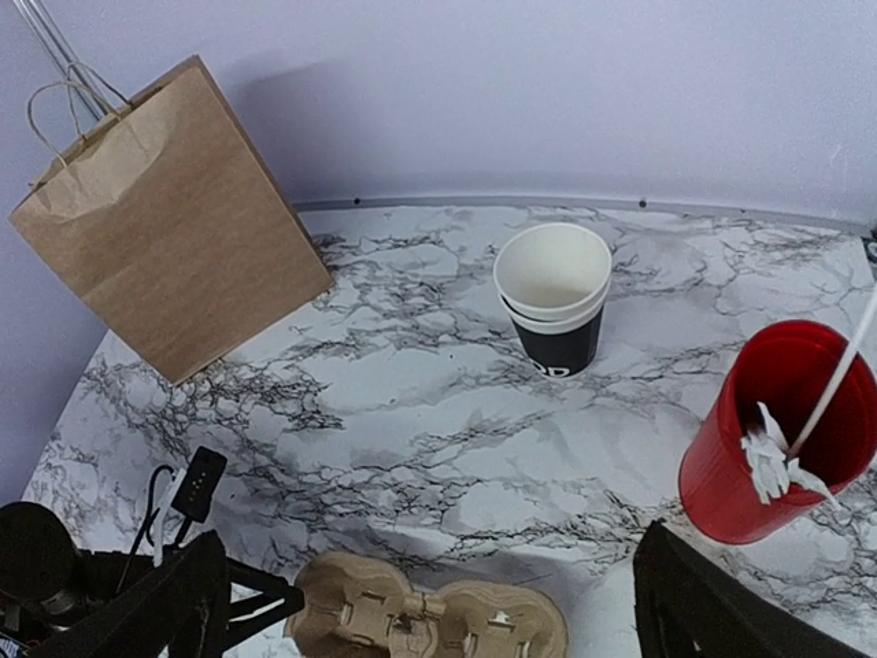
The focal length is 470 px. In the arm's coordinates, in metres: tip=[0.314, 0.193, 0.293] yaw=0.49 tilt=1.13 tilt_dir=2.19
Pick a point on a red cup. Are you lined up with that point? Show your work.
Red cup: pixel (787, 362)
Where the gripper would land, going straight down: (531, 610)
Offset right in the picture ~ 0.196 m
Offset up in the picture ~ 0.113 m
Picture right, in the arm's axes = (cos(yaw), sin(yaw)) = (cos(0.49), sin(0.49)) = (0.882, 0.471)
Picture up, in the arm's axes = (-sin(yaw), cos(yaw)) = (-0.471, 0.882)
Move = offset right * picture right + offset up * picture up = 0.196 * (0.882, 0.471) + 0.113 * (-0.471, 0.882) = (0.120, 0.192) m
Target = tip + move = (0.314, 0.193) + (0.120, 0.192) = (0.434, 0.385) m
Length of the move = sqrt(0.120**2 + 0.192**2) = 0.226 m
Lined up (within 0.02 m)? 0.226 >= 0.02, so no
